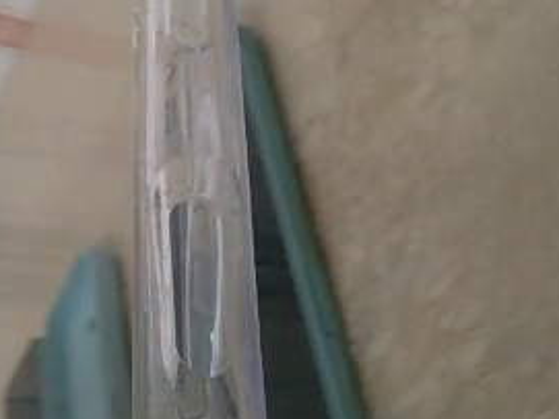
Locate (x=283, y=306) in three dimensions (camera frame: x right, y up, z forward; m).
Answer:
(0.001, -0.023, 0.195)

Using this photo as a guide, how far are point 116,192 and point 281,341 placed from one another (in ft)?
0.517

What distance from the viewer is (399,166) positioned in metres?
0.179

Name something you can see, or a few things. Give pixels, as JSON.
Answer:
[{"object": "clear phone case", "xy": [194, 131]}]

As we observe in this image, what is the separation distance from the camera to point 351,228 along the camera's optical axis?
191mm

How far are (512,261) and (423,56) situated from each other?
5.1 centimetres

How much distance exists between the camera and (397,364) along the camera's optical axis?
0.171m

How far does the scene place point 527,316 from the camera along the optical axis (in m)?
0.145

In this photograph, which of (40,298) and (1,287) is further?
(1,287)

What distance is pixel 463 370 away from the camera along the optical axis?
0.511ft

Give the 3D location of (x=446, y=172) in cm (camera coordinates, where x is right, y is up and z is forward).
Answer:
(3.3, 0.7, 16.6)

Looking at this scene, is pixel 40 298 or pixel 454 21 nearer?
pixel 454 21

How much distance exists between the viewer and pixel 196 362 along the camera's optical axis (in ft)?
0.288

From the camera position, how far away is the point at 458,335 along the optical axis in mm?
157

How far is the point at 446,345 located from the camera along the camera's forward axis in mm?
160

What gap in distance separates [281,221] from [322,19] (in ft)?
0.178

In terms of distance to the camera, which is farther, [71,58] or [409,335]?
[71,58]

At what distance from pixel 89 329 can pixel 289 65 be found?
159 millimetres
